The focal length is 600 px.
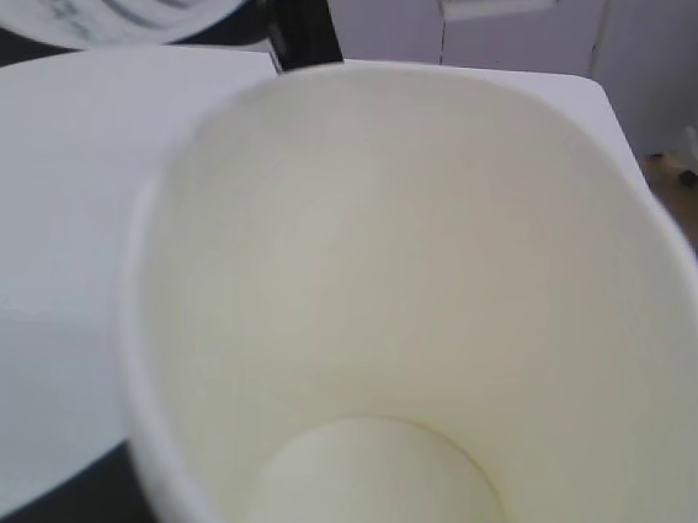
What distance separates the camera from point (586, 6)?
1615 millimetres

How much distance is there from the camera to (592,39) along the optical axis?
167.7 cm

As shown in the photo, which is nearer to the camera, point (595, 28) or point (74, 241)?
point (74, 241)

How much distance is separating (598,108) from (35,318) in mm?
451

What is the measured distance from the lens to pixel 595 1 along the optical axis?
1.61m

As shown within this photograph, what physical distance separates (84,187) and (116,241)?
0.07m

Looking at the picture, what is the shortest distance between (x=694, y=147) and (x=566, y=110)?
5.567 feet

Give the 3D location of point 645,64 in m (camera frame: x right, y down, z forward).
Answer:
(0.864, -0.574, 1.735)

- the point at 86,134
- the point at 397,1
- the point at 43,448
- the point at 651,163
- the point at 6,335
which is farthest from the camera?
the point at 651,163

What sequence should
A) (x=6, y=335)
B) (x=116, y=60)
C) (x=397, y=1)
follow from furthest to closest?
(x=397, y=1), (x=116, y=60), (x=6, y=335)

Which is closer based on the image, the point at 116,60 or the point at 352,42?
the point at 116,60

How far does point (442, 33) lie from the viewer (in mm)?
1649

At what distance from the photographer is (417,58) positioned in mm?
1690

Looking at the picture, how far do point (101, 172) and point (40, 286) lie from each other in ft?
0.40

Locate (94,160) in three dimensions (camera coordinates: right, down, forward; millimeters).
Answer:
(-180, -72, 433)

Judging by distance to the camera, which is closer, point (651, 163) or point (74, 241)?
point (74, 241)

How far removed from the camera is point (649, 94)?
1799 millimetres

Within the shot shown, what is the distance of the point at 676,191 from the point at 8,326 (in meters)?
2.08

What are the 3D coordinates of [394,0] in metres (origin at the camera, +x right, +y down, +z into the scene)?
(0.121, -0.693, 1.585)

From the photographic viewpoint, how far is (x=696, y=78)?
1766 millimetres

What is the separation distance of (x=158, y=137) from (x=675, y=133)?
1.88m

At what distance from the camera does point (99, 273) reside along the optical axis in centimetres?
33.0

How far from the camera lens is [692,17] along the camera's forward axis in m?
1.65
